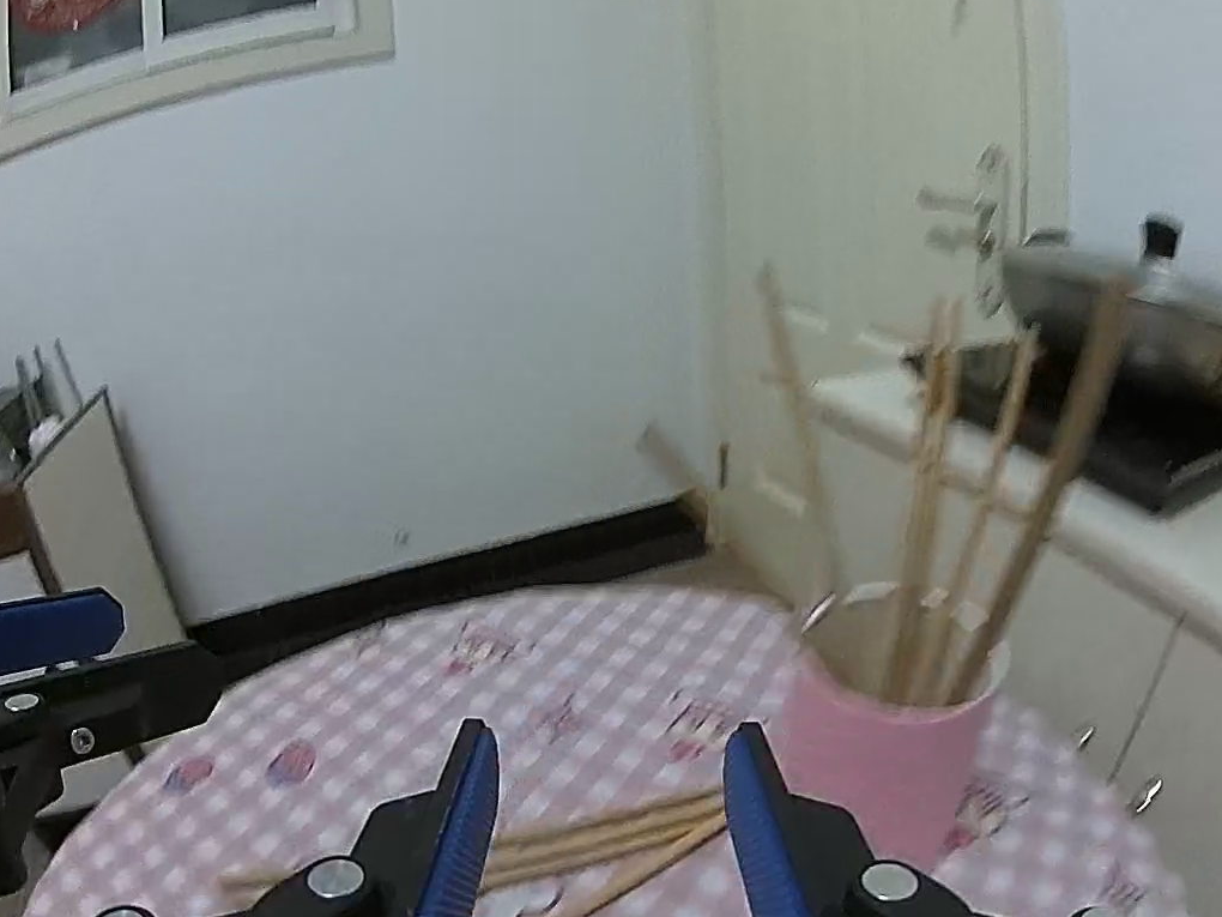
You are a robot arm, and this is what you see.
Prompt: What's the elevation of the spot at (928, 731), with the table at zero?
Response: 10.0 cm.

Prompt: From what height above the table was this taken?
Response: 27.1 cm.

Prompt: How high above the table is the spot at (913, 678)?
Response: 7.7 cm.

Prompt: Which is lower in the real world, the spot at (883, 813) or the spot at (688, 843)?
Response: The spot at (688, 843).

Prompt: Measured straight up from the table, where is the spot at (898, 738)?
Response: 9.7 cm.

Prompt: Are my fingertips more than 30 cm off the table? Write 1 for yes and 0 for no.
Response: 0.

